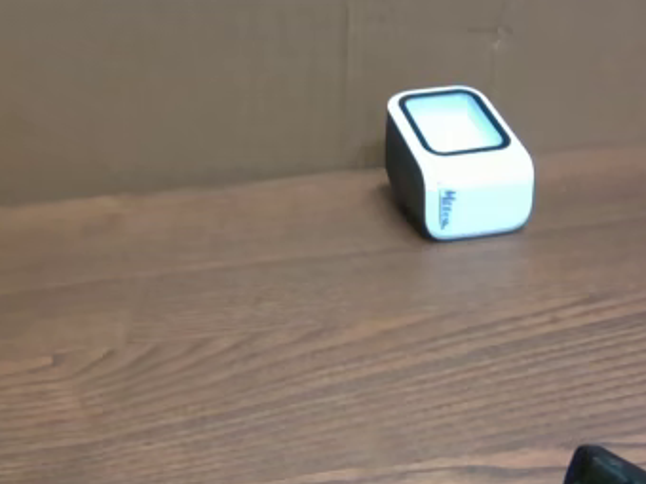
The depth of the flat cardboard wall at [92, 50] is 21.7in.
Looking through the camera, the spot at [88, 465] is about 11.9in away.
Relative to the camera, the spot at [208, 376] sits at a depth of 14.4in.
Judging by eye, the spot at [631, 190] is 23.5in from the camera.
The nearer to the camera, of the spot at [228, 105] and the spot at [114, 325], is the spot at [114, 325].
